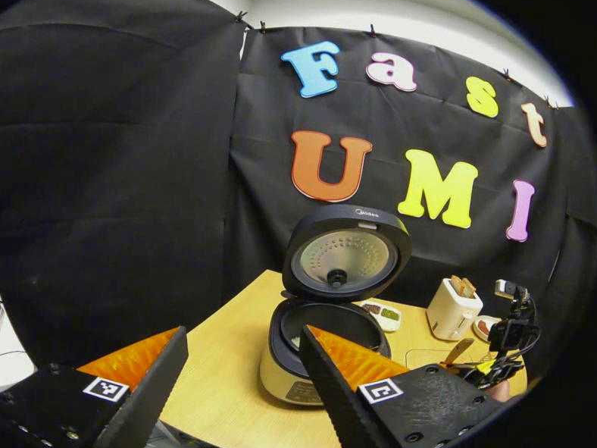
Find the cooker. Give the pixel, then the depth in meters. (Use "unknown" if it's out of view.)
(345, 318), 0.479 m
